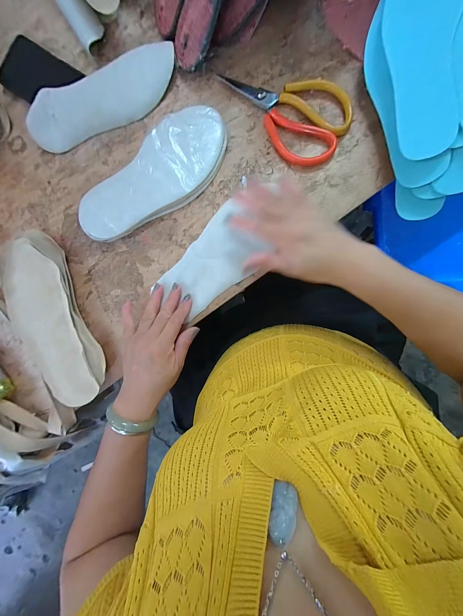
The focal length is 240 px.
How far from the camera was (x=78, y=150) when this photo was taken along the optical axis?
0.36 m

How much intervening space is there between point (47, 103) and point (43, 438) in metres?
0.51

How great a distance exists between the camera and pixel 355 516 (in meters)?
0.14

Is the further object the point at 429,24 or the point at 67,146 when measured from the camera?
the point at 67,146

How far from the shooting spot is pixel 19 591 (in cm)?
134.6

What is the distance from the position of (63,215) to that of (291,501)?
461 millimetres

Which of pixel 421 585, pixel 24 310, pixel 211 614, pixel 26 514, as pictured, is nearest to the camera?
pixel 421 585

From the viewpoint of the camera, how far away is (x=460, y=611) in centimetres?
9.9

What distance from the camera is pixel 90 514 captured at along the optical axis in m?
0.30

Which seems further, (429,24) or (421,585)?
(429,24)

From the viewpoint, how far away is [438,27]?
24.5 centimetres

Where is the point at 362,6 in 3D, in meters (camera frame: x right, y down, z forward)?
(0.160, -0.367, 0.287)

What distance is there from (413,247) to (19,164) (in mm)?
794

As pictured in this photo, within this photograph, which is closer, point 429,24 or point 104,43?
point 429,24

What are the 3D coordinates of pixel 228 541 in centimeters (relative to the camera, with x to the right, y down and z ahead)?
(-0.2, 16.4, 16.6)

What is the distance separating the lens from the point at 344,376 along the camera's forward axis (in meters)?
0.20

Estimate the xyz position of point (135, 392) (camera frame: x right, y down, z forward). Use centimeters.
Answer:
(-12.9, 11.3, 31.6)

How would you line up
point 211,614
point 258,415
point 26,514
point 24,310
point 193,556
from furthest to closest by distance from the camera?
1. point 26,514
2. point 24,310
3. point 258,415
4. point 193,556
5. point 211,614

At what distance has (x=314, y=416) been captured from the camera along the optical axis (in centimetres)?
18.9

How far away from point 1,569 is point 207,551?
208.4cm

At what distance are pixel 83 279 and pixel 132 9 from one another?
40.7cm

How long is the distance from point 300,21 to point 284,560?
58.4 cm

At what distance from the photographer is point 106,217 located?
1.104 feet
